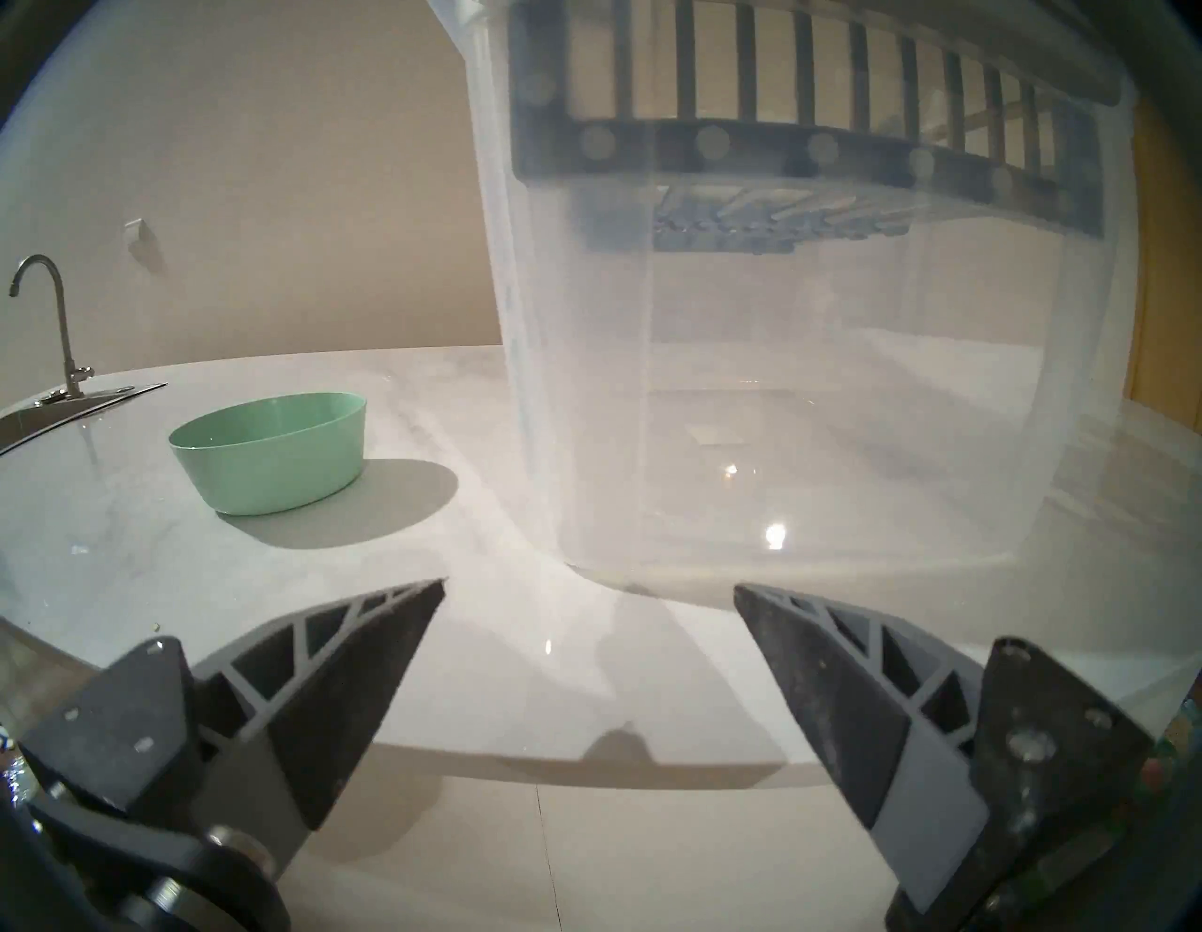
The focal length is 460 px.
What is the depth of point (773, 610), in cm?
9.2
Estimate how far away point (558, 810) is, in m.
0.103
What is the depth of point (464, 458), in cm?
32.1
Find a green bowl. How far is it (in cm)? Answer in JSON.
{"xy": [271, 452], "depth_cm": 21.8}
